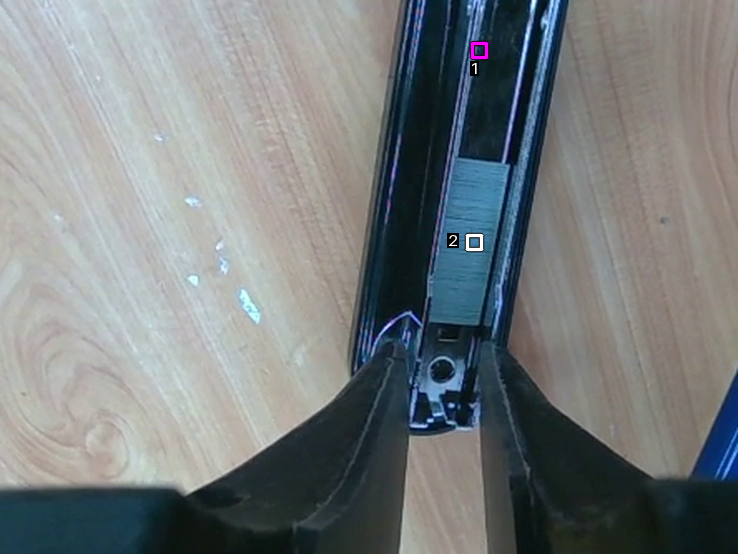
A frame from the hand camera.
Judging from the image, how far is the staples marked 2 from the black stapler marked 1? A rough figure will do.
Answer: 4 cm
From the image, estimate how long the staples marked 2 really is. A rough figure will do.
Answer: 4 cm
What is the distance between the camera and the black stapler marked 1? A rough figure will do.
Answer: 14 cm
